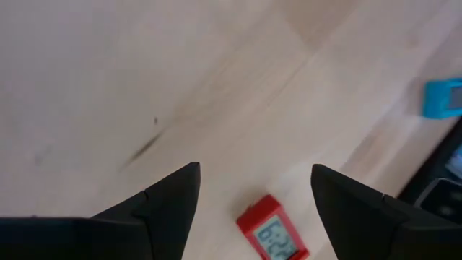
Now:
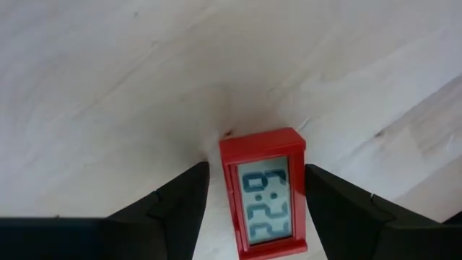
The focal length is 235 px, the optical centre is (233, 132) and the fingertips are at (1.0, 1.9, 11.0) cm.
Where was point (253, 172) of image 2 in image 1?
[262, 230]
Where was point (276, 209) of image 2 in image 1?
[282, 241]
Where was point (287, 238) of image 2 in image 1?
[296, 253]
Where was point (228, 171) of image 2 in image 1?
[249, 237]
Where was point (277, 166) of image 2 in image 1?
[273, 220]
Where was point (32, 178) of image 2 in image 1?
out of view
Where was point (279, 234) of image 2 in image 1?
[291, 253]
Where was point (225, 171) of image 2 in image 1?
[248, 238]
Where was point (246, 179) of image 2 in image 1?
[260, 235]
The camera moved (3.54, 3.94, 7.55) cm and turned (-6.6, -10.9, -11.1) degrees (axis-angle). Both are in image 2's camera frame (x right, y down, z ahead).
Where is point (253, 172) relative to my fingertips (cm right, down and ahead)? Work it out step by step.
In image 1: (262, 230)
Lens distortion: small
With the camera's turn undone = (262, 230) rotated by (6.6, 10.9, 11.1) degrees = (289, 210)
Parallax in y = 210 − 172 = 38 px
Pixels from centre = 210 − 132 = 78 px
Depth = (focal length × move down − pixels from centre × move ahead) / parallax = (235 × 3.94 − 78 × 7.55) / 38 = (925.9 − 588.9) / 38 = 337 / 38 = 8.9 cm
Right of the camera = (x − centre x) × depth / focal length = (253 − 233) × 8.9 / 235 = 0.8 cm
Down from the camera = (y − centre y) × depth / focal length = (172 − 132) × 8.9 / 235 = 1.5 cm
From the fingertips = (right, down, depth) − fingertips = (0.8, 1.5, 8.9) − (1.0, 1.9, 11.0) = (-0.2, -0.4, -2.1) cm
Would the fingertips close on that exact spot? maybe
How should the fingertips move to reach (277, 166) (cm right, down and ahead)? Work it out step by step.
In image 1: (273, 220)
Lens distortion: small
With the camera's turn undone = (273, 220) rotated by (6.6, 10.9, 11.1) degrees = (303, 204)
Parallax in y = 204 − 166 = 38 px
Pixels from centre = 204 − 132 = 72 px
Depth = (focal length × move down − pixels from centre × move ahead) / parallax = (235 × 3.94 − 72 × 7.55) / 38 = (925.9 − 543.6) / 38 = 382.3 / 38 = 10.1 cm
Right of the camera = (x − centre x) × depth / focal length = (277 − 233) × 10.1 / 235 = 1.9 cm
Down from the camera = (y − centre y) × depth / focal length = (166 − 132) × 10.1 / 235 = 1.5 cm
From the fingertips = (right, down, depth) − fingertips = (1.9, 1.5, 10.1) − (1.0, 1.9, 11.0) = (0.9, -0.4, -0.9) cm
Would the fingertips close on that exact spot? yes
